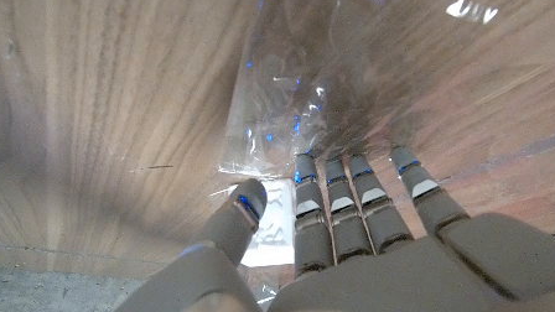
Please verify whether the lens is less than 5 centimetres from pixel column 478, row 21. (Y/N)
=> N.
